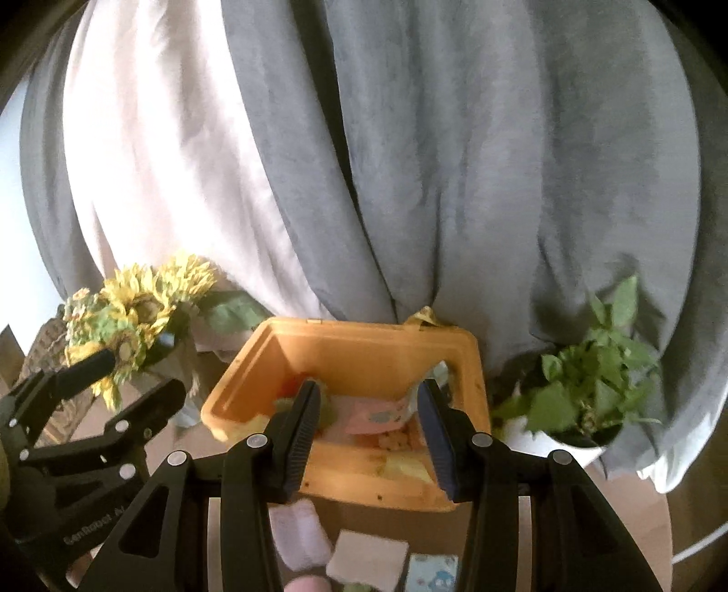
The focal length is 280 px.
Tell me how far into the scene the sunflower bouquet seen at (x=132, y=314) sits, measured from the camera. 24.2 centimeters.
Which is closer: the surface at (x=523, y=328), the orange plastic bin seen at (x=346, y=360)? The surface at (x=523, y=328).
Give me the difference in range between the surface at (x=430, y=340) and the potted green plant seen at (x=587, y=387), the first being farther. 16.2 centimeters.
